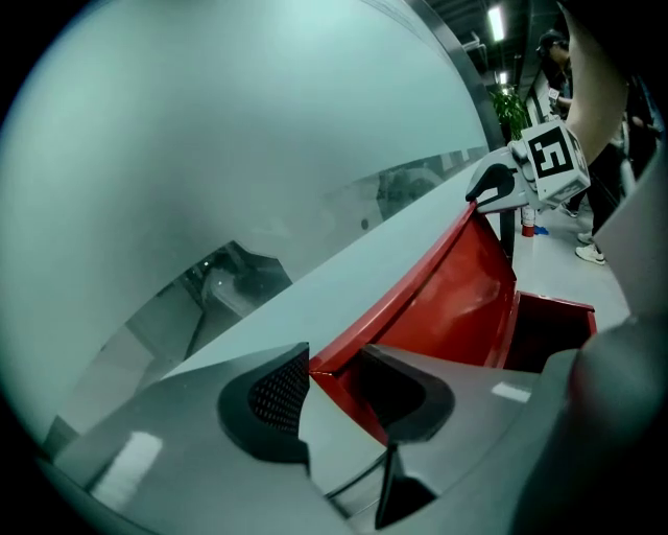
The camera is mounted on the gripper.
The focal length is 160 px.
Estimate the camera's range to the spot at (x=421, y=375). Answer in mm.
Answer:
48 mm or so.
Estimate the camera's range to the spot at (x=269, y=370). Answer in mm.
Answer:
53 mm or so.
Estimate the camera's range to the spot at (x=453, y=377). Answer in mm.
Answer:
43 mm or so.
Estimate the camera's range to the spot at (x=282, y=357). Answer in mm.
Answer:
65 mm or so.
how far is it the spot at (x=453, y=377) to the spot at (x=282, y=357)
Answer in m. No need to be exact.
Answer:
Looks like 0.07 m.
